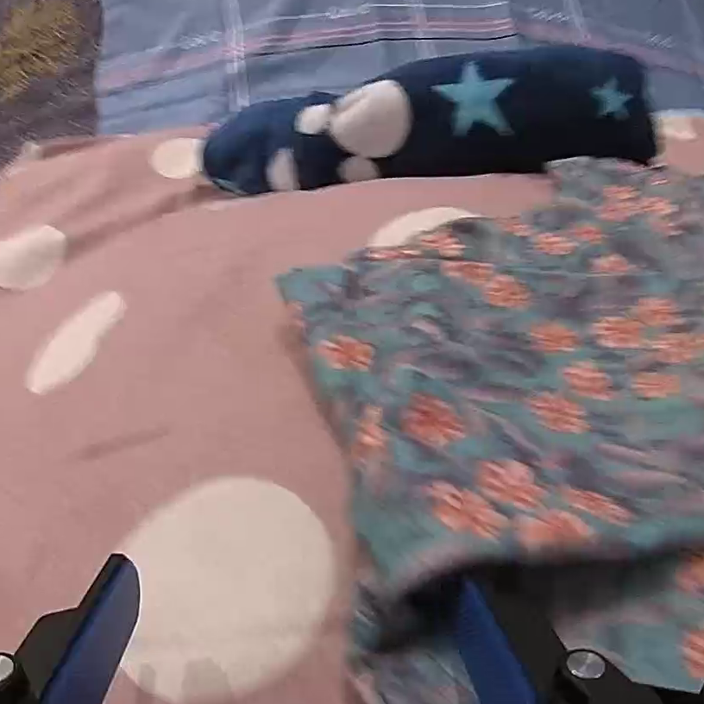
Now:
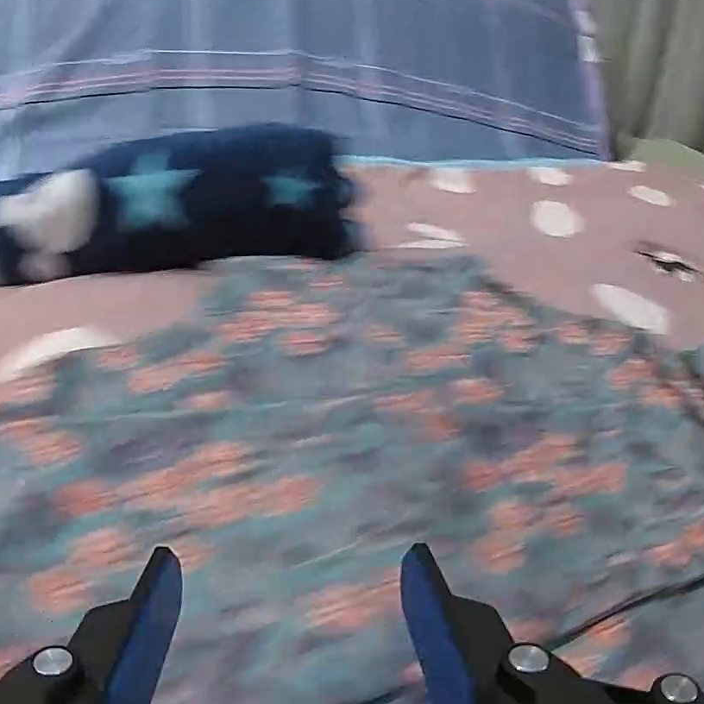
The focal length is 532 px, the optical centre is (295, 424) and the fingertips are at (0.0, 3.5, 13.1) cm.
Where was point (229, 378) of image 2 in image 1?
[615, 248]
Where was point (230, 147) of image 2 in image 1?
[544, 60]
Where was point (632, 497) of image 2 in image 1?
out of view
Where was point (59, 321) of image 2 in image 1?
[417, 203]
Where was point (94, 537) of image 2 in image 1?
[571, 369]
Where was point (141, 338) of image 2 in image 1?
[526, 212]
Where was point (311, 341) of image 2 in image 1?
[669, 225]
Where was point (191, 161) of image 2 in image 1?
[504, 73]
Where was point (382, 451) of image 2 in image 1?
out of view
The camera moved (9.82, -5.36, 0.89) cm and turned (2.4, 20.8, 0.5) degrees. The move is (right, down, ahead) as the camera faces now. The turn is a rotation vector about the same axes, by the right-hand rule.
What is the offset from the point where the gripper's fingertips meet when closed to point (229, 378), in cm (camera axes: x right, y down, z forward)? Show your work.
In image 1: (615, 248)
Lens distortion: too large to triangulate
Depth by eye: about 24.2 cm
Right of the camera = (x - centre x) * depth / focal length = (229 - 295) * 24.2 / 532 = -3.0 cm
Down from the camera = (y - centre y) * depth / focal length = (378 - 424) * 24.2 / 532 = -2.1 cm
Offset = (right, down, depth) - fingertips = (-3.0, -2.1, 24.2) - (0.0, 3.5, 13.1) = (-3.0, -5.6, 11.1) cm
If I closed now, would that point be between the fingertips? no
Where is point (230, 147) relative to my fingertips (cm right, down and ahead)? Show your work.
In image 1: (544, 60)
Lens distortion: too large to triangulate
Depth by eye: about 29.6 cm
Right of the camera: about -4.0 cm
Down from the camera: about -17.2 cm
Offset = (right, down, depth) - fingertips = (-4.0, -17.2, 29.6) - (0.0, 3.5, 13.1) = (-4.0, -20.7, 16.5) cm
If I closed now, would that point be between the fingertips? no
